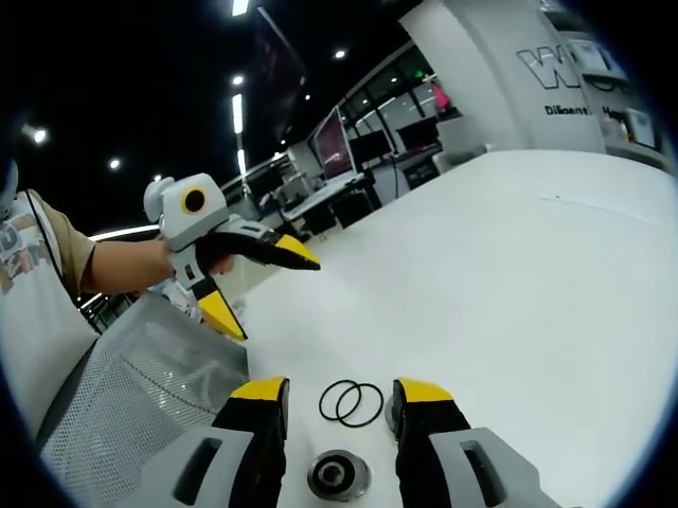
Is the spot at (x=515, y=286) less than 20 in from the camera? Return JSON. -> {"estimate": true}
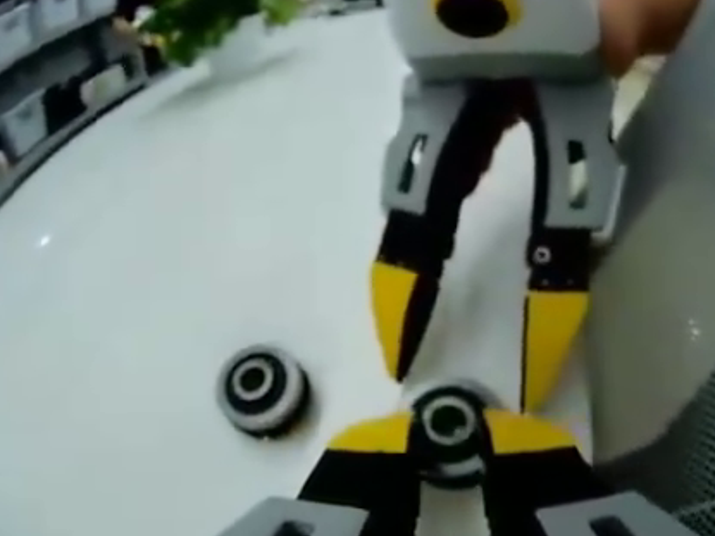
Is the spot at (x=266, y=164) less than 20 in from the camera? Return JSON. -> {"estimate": true}
